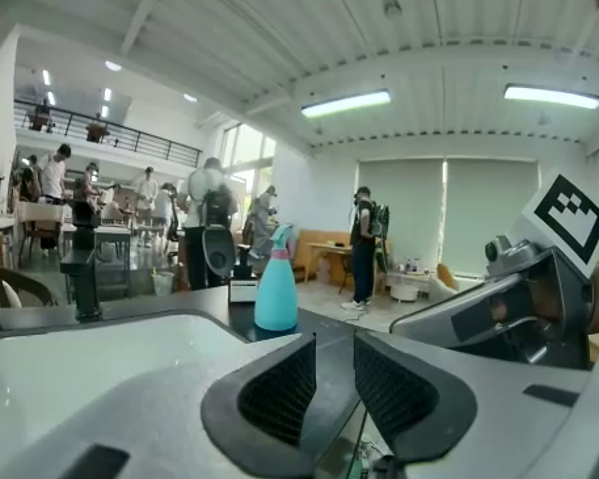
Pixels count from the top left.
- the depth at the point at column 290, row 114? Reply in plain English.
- The distance from the camera to the point at column 290, row 114 is 3.10 m.
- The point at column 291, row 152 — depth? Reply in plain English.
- The distance from the camera to the point at column 291, row 152 is 4.57 m.
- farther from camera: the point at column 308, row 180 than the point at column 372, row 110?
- Yep.
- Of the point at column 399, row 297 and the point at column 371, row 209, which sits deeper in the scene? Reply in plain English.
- Between the point at column 399, row 297 and the point at column 371, row 209, the object deeper in the scene is the point at column 399, row 297.
